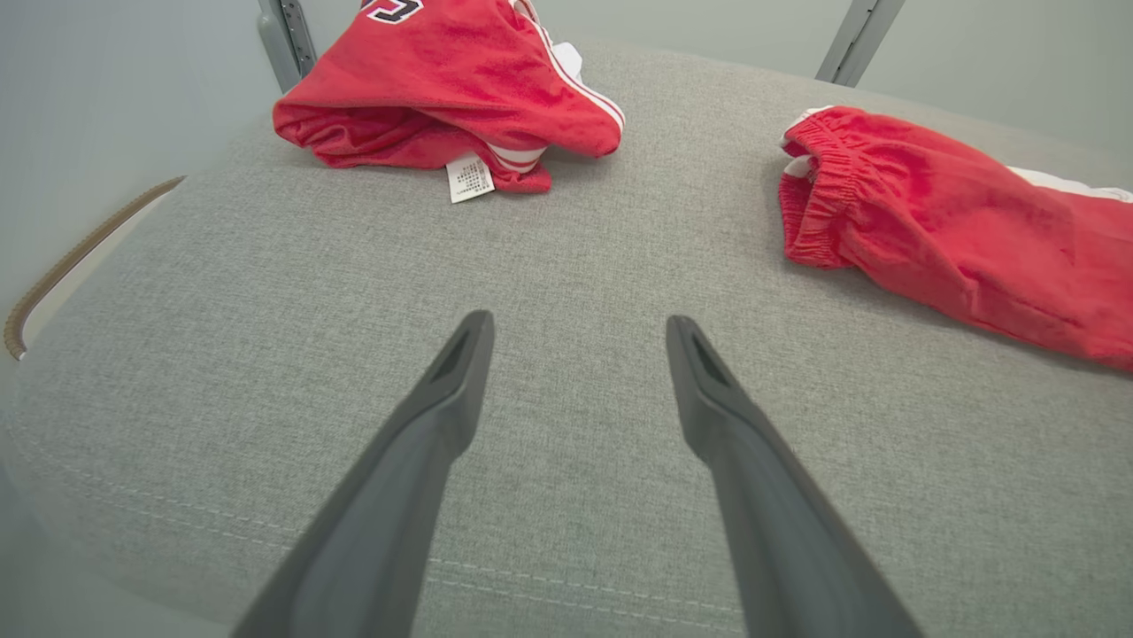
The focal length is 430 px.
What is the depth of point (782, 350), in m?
0.210
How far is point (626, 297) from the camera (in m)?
0.220
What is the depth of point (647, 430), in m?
0.187
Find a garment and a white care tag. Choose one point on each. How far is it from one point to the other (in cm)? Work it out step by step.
Garment: pixel (993, 240), depth ≈ 20.9 cm
White care tag: pixel (470, 175), depth ≈ 25.0 cm
Offset across the image ≈ 27.5 cm
Depth offset = 25.0 - 20.9 = 4.1 cm
Straight-line distance = √(offset across the image² + depth offset²) = √(27.5² + 4.1²) = 27.8 cm
